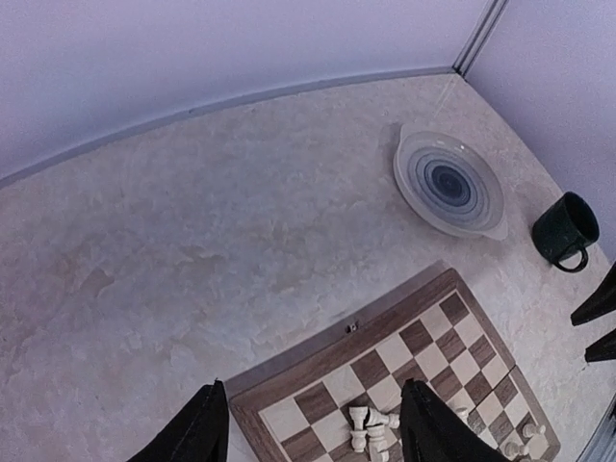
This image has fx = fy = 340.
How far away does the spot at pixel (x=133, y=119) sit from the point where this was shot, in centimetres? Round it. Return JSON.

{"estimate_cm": 44}

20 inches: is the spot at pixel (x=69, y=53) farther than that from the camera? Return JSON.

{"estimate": false}

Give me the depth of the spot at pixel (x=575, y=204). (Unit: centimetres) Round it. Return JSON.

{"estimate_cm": 43}

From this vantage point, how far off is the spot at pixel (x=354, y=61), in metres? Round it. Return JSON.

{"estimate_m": 0.57}

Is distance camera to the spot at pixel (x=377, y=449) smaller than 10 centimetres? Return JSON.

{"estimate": false}

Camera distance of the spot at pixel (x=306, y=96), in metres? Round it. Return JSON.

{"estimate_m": 0.51}

